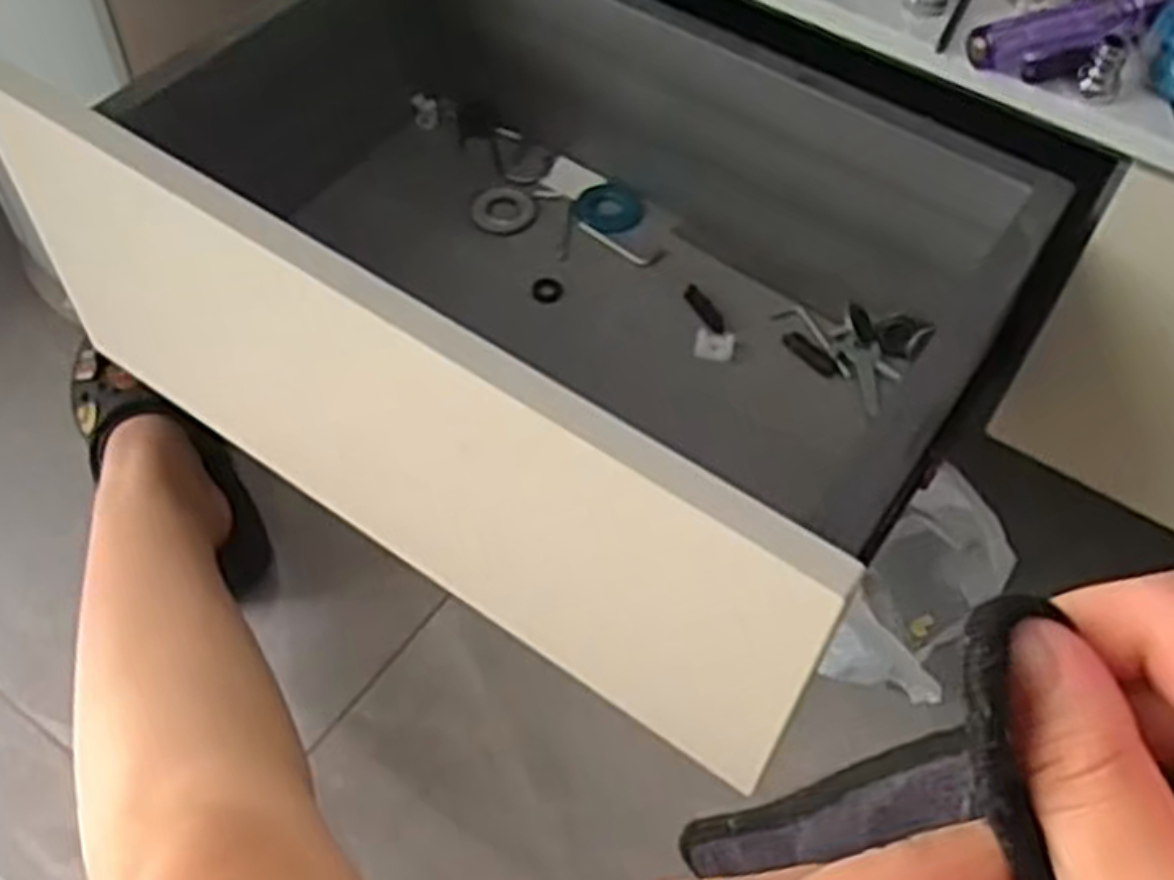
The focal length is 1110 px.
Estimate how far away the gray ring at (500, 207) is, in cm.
75.8
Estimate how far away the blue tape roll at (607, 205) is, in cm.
75.7
